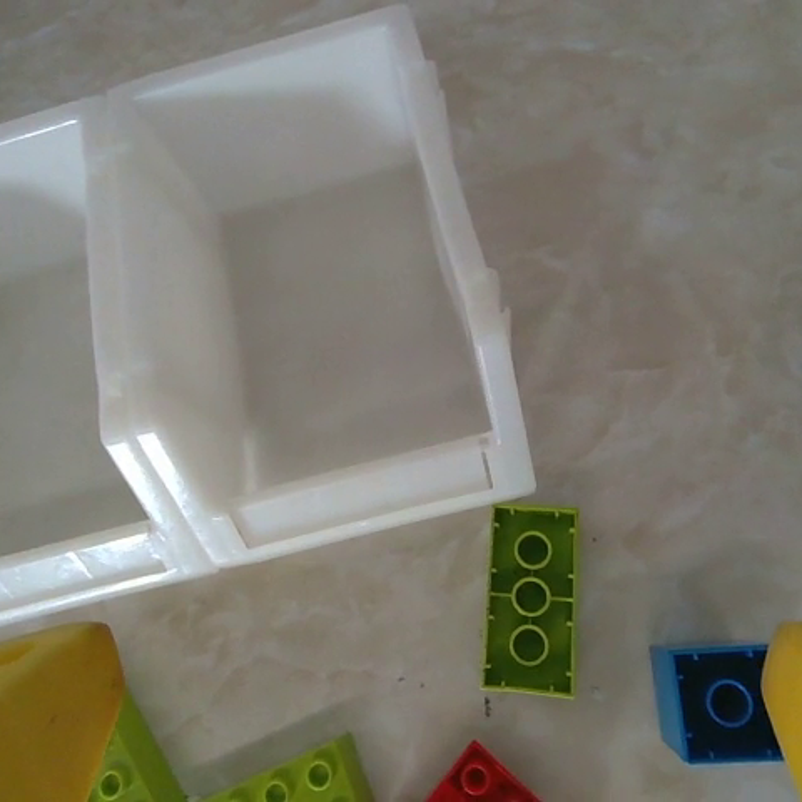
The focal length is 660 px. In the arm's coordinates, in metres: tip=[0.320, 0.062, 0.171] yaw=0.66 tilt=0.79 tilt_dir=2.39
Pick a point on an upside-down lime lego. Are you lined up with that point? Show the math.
Upside-down lime lego: at (535, 598)
Where the gripper would land if lowered straight down: (507, 640)
Gap right in the image ≈ 0.010 m
Gap up in the image ≈ 0.014 m
Image right, in the arm's axes = (cos(yaw), sin(yaw)) = (cos(0.66), sin(0.66)) = (0.790, 0.613)
Image up, in the arm's axes = (-sin(yaw), cos(yaw)) = (-0.613, 0.790)
Move = gap right × image right + gap up × image up = 0.010 × (0.790, 0.613) + 0.014 × (-0.613, 0.790) = (-0.001, 0.017) m
Goal = tip + move = (0.320, 0.062) + (-0.001, 0.017) = (0.319, 0.079) m
Length of the move = √((-0.001)² + 0.017²) = 0.017 m
Lined up (within 0.02 m)? 0.017 < 0.02, so yes
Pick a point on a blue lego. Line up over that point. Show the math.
Blue lego: at (715, 704)
Where the gripper would land if lowered straight down: (507, 640)
Gap right in the image ≈ 0.063 m
Gap up in the image ≈ -0.018 m
Image right, in the arm's axes = (cos(yaw), sin(yaw)) = (cos(0.66), sin(0.66)) = (0.790, 0.613)
Image up, in the arm's axes = (-sin(yaw), cos(yaw)) = (-0.613, 0.790)
Move = gap right × image right + gap up × image up = 0.063 × (0.790, 0.613) + (-0.018) × (-0.613, 0.790) = (0.061, 0.024) m
Goal = tip + move = (0.320, 0.062) + (0.061, 0.024) = (0.381, 0.086) m
Length of the move = √(0.061² + 0.024²) = 0.066 m
Lined up to begin with (within 0.02 m)? 0.066 ≥ 0.02, so no
